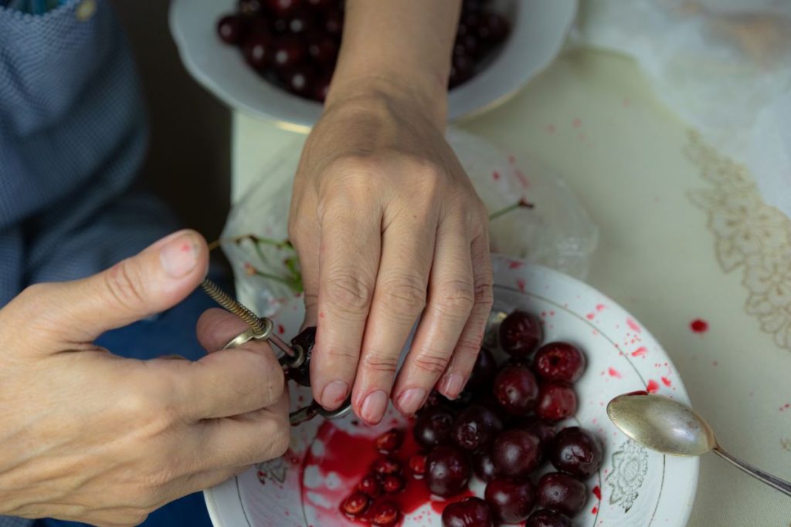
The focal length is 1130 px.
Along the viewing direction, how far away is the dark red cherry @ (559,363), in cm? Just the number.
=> 52.4
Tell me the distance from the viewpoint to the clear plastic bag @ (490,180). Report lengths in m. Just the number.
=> 0.645
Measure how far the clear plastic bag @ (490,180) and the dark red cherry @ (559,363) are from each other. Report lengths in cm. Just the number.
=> 15.5
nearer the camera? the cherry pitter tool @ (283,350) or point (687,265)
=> cherry pitter tool @ (283,350)
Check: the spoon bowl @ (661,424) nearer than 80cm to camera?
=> Yes.
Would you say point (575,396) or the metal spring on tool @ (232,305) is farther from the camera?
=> point (575,396)
